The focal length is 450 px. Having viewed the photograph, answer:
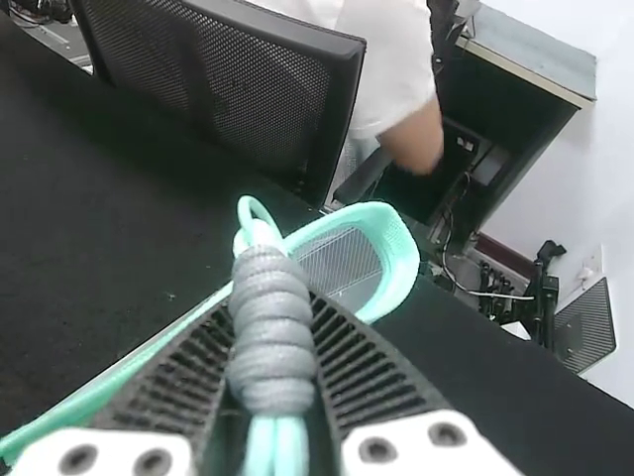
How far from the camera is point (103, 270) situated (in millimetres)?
351

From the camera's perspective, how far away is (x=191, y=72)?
55.8 cm

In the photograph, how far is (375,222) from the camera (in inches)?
7.13

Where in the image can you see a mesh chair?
(249, 89)

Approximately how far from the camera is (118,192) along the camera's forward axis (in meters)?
0.414

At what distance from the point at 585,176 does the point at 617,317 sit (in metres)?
0.597

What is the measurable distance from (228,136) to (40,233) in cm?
31.6

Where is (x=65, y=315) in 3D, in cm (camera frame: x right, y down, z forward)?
(-17.1, 5.8, 31.7)

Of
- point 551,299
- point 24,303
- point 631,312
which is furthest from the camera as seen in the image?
point 551,299

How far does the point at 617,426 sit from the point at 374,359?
1.357 ft

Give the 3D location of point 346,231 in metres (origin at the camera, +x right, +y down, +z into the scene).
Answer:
(0.014, -0.001, 0.181)

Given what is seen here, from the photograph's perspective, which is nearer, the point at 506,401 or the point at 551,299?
the point at 506,401

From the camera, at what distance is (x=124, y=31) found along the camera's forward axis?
22.06 inches

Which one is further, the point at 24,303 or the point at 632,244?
the point at 632,244

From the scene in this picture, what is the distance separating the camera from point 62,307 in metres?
0.320

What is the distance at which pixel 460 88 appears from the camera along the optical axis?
4.824ft

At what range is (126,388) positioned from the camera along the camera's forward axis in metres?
0.089

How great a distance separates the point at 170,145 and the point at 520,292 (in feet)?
5.321
